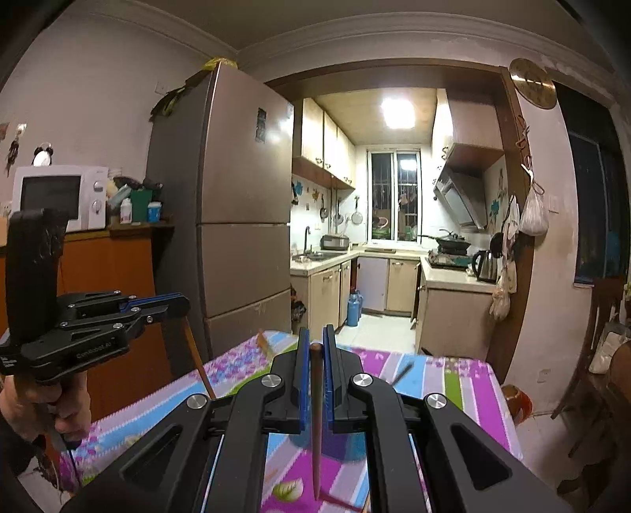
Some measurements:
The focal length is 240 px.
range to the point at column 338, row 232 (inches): 136
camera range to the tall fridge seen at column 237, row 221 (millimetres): 918
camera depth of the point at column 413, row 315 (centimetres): 266
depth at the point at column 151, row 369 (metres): 0.82
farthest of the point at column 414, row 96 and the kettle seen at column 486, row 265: point at column 414, row 96
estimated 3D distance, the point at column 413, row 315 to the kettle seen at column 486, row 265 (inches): 58
